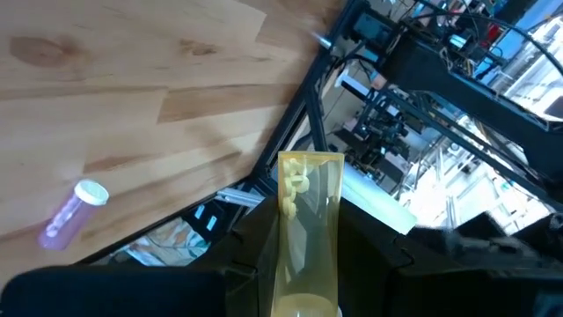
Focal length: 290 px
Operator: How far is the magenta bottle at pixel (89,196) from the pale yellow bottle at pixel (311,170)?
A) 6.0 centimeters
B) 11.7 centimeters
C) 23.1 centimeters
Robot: C)
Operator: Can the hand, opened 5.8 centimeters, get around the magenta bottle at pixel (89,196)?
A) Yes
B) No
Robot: A)
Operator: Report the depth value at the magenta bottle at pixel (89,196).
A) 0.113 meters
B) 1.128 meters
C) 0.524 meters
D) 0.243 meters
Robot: D)
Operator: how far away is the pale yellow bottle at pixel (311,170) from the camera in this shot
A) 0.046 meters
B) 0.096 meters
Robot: B)
